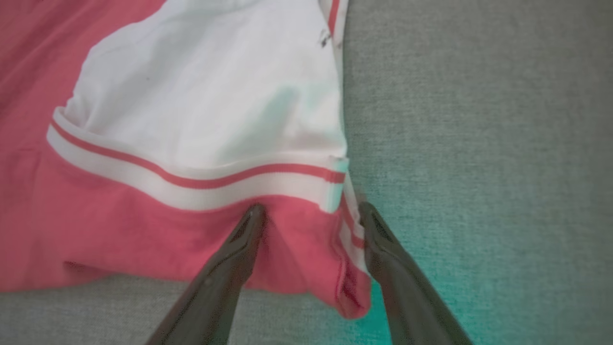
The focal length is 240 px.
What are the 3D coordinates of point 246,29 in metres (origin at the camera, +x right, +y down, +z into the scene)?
(-0.029, -0.078, 0.112)

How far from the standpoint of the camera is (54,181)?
11.7cm

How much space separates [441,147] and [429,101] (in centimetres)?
2.2

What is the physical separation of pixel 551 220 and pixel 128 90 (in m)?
0.19

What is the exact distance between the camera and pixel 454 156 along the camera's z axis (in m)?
0.10

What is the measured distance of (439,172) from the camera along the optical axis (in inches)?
3.88

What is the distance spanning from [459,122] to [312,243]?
8.2cm

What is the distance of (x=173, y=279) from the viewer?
0.10 m

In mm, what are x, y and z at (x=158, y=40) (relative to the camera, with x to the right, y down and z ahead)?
(-71, -73, 110)

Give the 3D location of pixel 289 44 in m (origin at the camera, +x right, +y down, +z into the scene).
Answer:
(-0.008, -0.064, 0.102)

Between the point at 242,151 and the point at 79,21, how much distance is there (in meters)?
0.17

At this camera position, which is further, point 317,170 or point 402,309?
point 317,170

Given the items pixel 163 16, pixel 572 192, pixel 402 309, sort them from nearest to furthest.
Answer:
pixel 402 309, pixel 572 192, pixel 163 16

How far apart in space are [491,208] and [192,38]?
0.15 meters

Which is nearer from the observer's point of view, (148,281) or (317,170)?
(317,170)

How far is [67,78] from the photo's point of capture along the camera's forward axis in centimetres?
13.8

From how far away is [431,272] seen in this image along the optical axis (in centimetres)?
9.3

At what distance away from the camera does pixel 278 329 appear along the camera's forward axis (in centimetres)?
9.9

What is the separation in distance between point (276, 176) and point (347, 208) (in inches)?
1.25

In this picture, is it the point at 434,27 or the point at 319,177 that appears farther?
the point at 434,27

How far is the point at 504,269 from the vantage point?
89mm

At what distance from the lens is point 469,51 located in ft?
0.35

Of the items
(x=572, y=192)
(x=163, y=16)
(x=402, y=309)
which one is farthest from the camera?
(x=163, y=16)
